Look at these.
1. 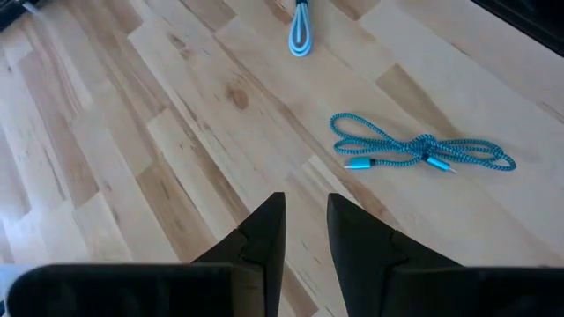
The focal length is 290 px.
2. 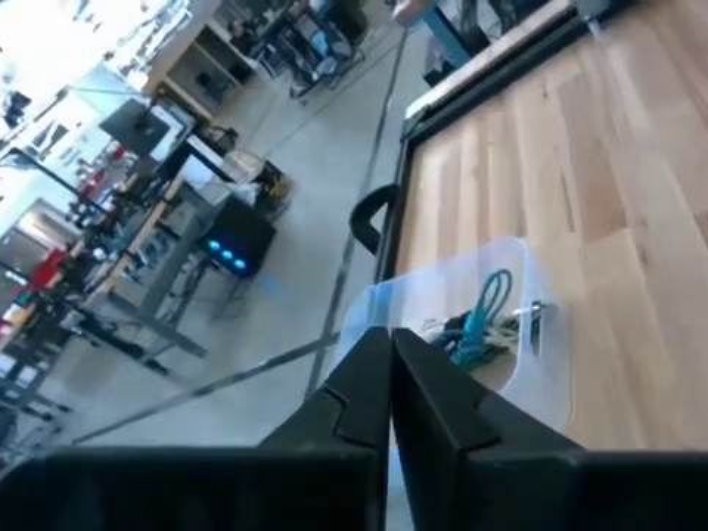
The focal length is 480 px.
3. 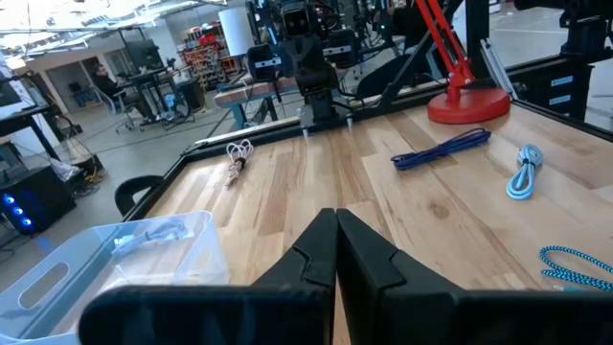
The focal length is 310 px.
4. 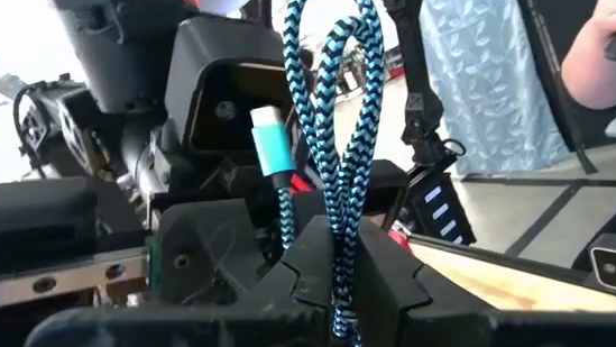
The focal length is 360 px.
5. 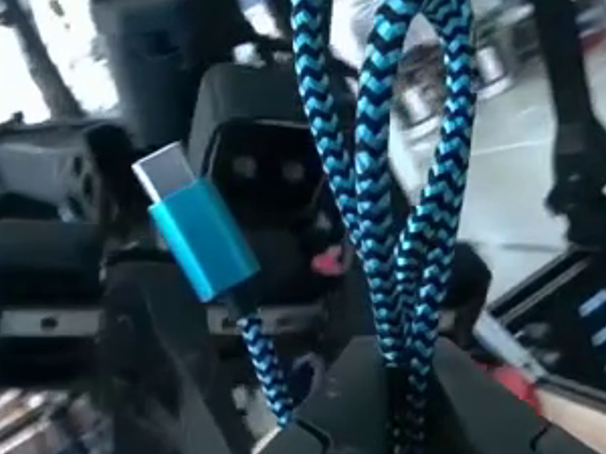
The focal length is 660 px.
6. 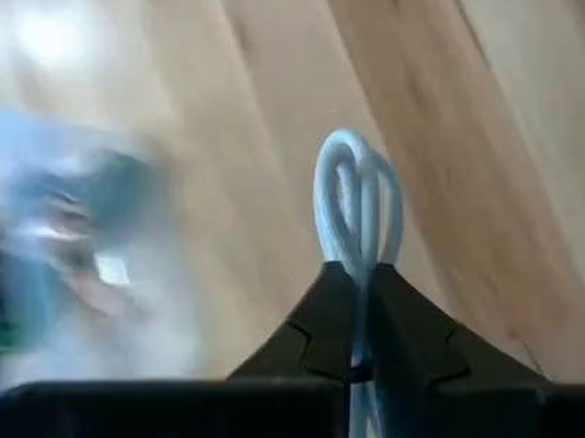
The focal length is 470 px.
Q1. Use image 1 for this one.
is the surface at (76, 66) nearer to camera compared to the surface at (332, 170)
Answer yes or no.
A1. no

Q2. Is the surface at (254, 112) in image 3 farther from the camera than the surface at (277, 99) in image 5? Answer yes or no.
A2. yes

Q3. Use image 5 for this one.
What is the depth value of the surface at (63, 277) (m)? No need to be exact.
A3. 0.23

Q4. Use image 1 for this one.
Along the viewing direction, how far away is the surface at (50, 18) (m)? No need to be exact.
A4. 0.45

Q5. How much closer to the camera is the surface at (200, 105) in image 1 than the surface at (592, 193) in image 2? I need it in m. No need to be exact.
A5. 0.12

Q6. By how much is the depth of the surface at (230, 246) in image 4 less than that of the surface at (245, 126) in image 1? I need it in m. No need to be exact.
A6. 0.20

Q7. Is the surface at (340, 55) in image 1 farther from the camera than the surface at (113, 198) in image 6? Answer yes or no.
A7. yes

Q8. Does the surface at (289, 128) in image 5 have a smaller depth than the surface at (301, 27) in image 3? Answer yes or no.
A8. yes

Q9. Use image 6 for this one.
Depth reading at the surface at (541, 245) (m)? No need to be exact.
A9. 0.15

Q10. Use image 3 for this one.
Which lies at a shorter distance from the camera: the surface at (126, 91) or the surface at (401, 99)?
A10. surface at (401, 99)

